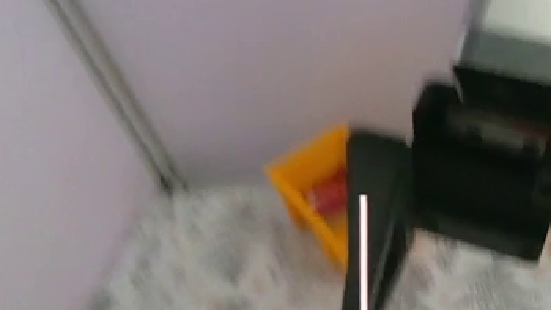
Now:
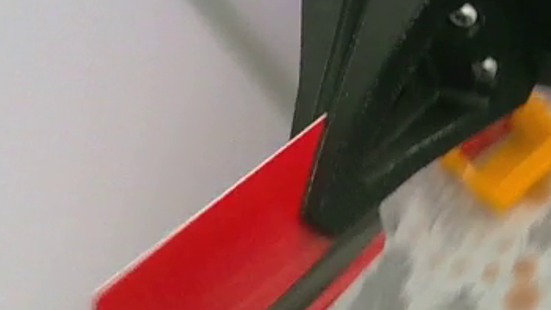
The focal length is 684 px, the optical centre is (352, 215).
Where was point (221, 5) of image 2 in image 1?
[79, 10]
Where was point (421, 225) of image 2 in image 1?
[265, 272]
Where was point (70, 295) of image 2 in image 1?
out of view
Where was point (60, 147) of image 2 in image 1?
out of view
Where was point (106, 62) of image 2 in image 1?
out of view
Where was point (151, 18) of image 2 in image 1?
out of view
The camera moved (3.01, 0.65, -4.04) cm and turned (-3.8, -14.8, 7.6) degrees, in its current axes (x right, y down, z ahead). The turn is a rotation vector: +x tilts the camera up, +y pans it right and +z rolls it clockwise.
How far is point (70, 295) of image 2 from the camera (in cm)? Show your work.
Same point in image 1: out of view, so can't triangulate
Depth by eye ≈ 70.9 cm
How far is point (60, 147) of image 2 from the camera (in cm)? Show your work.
Same point in image 1: out of view, so can't triangulate
Depth by eye ≈ 72.7 cm
